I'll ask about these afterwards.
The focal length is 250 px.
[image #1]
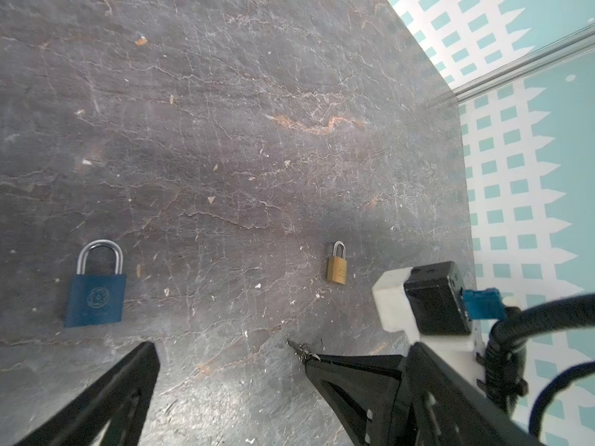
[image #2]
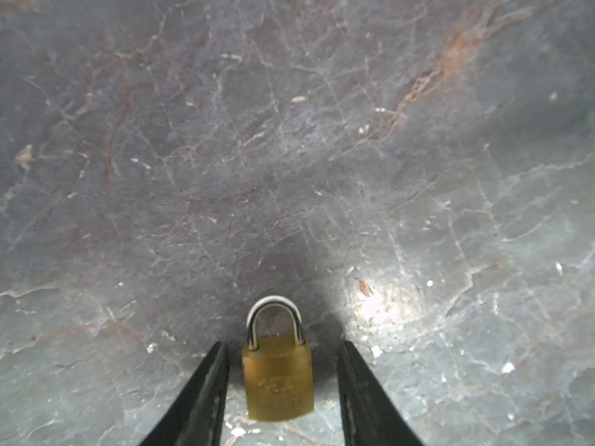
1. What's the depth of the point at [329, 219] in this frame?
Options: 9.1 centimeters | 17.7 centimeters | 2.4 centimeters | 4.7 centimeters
9.1 centimeters
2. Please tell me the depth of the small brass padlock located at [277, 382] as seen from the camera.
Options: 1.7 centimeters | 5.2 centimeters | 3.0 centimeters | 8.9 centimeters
8.9 centimeters
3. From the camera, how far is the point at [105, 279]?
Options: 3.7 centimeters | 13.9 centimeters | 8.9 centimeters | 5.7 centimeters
8.9 centimeters
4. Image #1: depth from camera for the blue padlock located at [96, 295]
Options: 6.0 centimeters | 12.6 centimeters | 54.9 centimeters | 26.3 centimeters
12.6 centimeters
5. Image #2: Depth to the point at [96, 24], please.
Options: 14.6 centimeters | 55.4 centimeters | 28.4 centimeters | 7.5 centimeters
7.5 centimeters
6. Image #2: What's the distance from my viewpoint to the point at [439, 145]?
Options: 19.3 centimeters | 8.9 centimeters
8.9 centimeters
